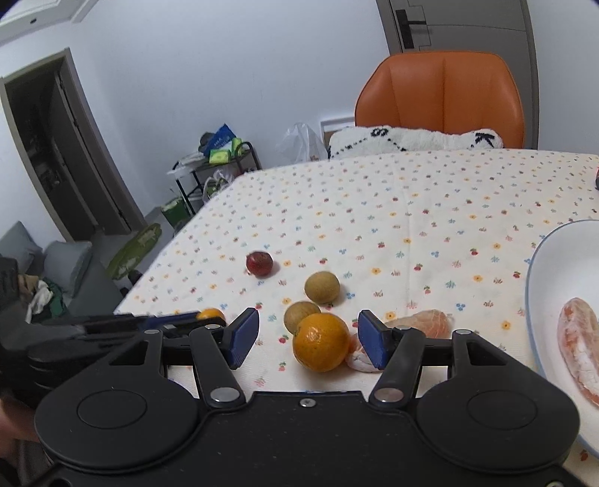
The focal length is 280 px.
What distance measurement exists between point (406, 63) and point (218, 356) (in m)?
0.825

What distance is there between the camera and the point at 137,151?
2092 mm

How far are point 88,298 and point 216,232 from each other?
1.306 meters

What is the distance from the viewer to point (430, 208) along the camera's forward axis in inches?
11.15

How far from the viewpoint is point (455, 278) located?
202 mm

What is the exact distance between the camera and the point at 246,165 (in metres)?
1.788

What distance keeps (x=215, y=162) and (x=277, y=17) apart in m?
1.011

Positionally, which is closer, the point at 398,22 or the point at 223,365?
the point at 223,365

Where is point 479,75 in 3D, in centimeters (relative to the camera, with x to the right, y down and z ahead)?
(41.3, -41.7, 48.5)

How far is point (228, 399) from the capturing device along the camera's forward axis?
5.4 centimetres

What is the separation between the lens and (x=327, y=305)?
0.721ft

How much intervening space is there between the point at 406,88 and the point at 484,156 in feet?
1.357

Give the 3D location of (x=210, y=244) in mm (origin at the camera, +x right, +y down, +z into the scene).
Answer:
(-127, -5, 347)

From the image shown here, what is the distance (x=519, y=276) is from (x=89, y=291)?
1.648m

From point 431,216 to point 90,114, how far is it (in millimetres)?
2788

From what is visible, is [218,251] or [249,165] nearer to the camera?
[218,251]

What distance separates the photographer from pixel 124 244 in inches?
91.25

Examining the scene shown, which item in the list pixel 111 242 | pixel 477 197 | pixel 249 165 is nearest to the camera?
pixel 477 197

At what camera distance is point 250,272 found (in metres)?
0.266

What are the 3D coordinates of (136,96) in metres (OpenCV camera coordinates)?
(-1.405, -1.245, 1.723)

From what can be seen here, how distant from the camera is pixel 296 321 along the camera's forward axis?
0.188m

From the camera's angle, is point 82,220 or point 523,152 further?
point 82,220

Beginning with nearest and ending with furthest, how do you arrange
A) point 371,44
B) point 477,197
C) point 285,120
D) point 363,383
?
point 363,383 < point 477,197 < point 371,44 < point 285,120
